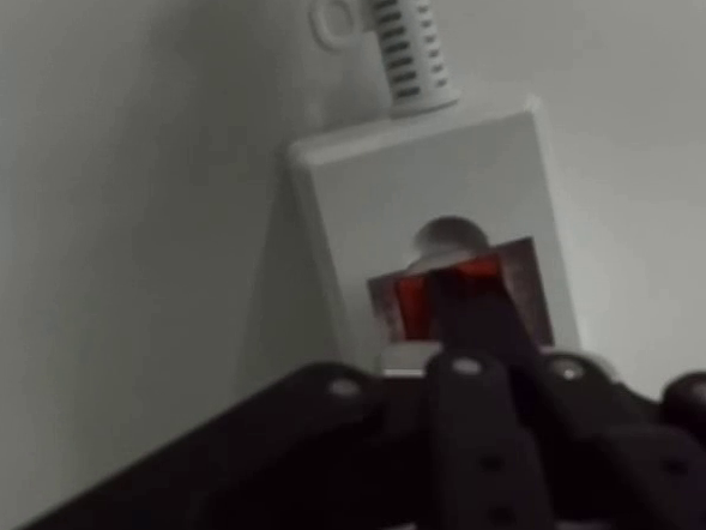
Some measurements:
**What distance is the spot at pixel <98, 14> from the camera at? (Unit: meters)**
0.188 m

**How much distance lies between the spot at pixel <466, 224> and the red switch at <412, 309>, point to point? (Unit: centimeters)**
2.0 cm

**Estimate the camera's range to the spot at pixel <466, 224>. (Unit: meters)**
0.171 m

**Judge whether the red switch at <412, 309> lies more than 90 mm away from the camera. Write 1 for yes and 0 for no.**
1

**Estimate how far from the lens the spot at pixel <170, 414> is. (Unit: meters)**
0.209 m

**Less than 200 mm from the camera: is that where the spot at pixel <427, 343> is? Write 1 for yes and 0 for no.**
1

